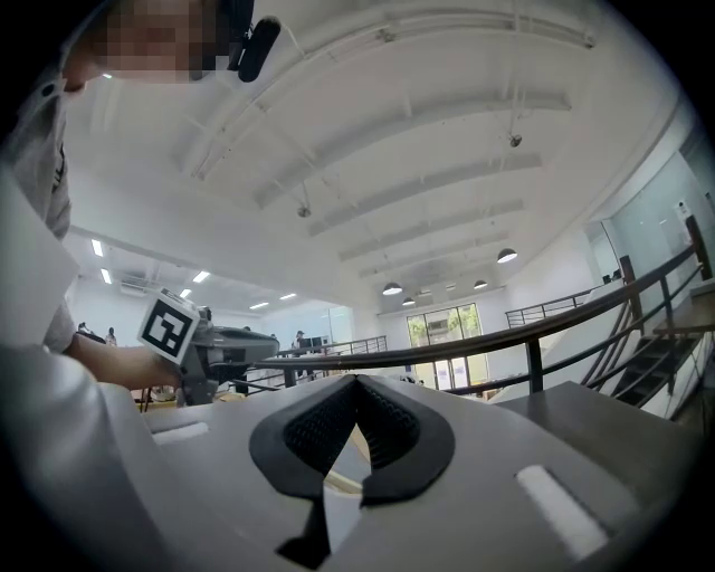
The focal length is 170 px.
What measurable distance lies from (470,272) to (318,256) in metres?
6.048

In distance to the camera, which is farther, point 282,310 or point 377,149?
point 282,310

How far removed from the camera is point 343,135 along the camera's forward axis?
198.3 cm

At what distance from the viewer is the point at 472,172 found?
268.9 cm

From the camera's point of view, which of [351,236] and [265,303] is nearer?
[351,236]

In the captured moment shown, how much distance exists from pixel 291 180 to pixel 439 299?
626.7cm

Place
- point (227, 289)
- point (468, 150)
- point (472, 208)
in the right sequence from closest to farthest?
point (468, 150) < point (472, 208) < point (227, 289)

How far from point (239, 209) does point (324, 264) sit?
101.93 inches

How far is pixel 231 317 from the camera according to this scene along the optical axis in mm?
5211

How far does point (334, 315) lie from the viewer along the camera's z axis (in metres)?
5.588

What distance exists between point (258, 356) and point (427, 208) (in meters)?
4.569

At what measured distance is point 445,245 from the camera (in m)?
5.179

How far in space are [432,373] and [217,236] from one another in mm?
9068

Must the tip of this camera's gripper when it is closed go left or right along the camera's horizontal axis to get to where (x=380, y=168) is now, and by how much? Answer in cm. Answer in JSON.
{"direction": "right", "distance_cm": 39.7}

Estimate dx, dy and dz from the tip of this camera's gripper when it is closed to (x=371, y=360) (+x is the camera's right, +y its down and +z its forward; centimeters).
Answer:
(6.8, 28.7, 69.5)

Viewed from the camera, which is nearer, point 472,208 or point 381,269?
point 472,208

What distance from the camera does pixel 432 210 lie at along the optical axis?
12.712 feet

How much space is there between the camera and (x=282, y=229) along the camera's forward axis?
11.006 feet

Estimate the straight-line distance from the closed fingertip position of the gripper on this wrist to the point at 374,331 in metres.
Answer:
6.899

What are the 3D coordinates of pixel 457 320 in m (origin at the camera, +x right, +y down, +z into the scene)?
(3.975, 1.151, 6.234)

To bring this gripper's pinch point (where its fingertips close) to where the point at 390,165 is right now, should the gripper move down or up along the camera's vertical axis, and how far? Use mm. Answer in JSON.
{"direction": "up", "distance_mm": 2360}

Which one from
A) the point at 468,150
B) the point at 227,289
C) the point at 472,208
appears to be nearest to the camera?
the point at 468,150

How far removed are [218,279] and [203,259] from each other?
367.1 cm

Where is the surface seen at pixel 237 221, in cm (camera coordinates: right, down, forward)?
(-203.9, -117.3, 235.7)

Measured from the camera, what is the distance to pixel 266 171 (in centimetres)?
221.0

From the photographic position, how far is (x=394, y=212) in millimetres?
3871

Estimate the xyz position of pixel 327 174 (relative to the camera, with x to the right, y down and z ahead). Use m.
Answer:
(-0.563, -2.107, 2.667)
